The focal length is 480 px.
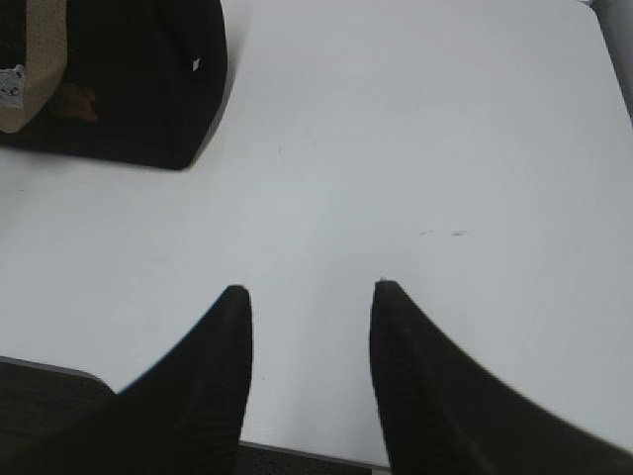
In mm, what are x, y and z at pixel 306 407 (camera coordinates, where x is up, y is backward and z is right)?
(-123, -321, -8)

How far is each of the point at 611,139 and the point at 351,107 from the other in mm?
259

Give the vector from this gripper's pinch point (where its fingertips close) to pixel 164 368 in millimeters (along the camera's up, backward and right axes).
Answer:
(1, 41, -24)

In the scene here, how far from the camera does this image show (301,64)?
532 millimetres

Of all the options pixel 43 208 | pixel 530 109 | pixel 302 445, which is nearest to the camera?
pixel 302 445

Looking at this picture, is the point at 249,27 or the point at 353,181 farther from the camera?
the point at 249,27

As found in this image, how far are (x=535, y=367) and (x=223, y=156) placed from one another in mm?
308

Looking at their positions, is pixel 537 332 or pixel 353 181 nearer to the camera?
pixel 537 332

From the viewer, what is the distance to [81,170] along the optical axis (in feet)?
1.416

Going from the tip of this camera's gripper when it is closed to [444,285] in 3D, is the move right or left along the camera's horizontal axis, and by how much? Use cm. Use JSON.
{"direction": "right", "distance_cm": 9.9}

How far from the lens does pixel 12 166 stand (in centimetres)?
43.1

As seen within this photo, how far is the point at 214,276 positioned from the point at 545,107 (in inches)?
14.94

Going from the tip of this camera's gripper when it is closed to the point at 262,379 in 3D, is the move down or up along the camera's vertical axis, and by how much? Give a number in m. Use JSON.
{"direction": "down", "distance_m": 0.083}

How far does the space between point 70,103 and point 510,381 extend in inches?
15.55

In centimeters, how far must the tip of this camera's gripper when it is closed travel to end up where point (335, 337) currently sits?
23.6

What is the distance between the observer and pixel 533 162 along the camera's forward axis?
0.462 meters

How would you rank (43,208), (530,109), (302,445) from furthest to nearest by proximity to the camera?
1. (530,109)
2. (43,208)
3. (302,445)

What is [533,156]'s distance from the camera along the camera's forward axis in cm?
46.6

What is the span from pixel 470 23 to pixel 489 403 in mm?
608

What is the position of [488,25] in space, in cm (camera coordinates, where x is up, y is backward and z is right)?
(23.6, -59.5, 20.6)

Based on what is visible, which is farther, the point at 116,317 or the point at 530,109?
the point at 530,109

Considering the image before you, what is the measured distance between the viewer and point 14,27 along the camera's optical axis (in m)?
0.320

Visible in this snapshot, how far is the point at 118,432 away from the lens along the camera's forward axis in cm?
6.3

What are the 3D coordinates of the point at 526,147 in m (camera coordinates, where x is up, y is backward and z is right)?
(0.069, -0.473, 0.201)

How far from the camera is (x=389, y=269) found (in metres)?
0.385

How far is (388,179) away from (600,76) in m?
0.297

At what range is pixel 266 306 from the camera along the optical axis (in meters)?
0.362
